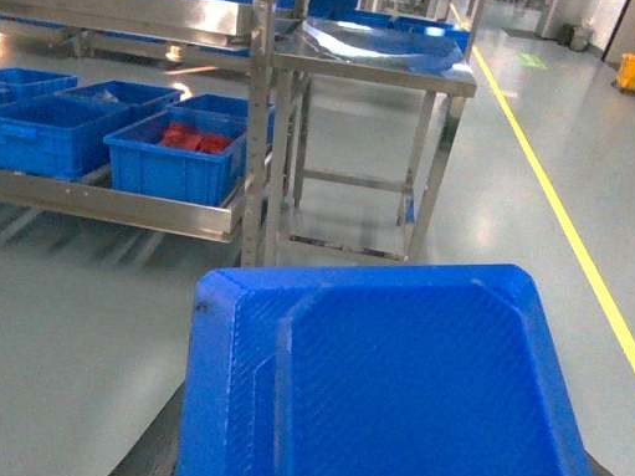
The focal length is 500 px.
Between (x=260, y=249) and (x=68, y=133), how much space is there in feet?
2.253

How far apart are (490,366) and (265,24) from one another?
53.14 inches

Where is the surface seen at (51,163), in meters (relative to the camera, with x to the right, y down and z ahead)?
(-0.804, -0.226, 1.506)

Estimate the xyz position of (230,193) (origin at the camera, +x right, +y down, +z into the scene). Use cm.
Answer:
(-27.5, -14.0, 159.0)

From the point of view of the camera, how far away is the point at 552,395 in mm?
62

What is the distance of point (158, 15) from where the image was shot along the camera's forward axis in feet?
3.979

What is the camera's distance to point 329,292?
66 mm

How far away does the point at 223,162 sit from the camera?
1.440 m

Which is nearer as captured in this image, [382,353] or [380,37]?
[382,353]

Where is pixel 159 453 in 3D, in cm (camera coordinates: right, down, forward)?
(-2.2, 3.0, 6.8)

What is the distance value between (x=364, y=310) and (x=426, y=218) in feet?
5.040

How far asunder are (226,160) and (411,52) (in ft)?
2.166

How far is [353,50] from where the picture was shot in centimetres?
149.5

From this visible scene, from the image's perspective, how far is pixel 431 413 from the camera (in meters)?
0.062

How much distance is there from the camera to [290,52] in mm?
1386

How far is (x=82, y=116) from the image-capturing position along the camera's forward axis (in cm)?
186.7

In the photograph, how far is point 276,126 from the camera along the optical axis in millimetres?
1465

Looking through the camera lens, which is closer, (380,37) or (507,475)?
(507,475)

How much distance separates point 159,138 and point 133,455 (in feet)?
5.922

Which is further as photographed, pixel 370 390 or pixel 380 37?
pixel 380 37

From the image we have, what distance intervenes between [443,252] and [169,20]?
1.371 meters
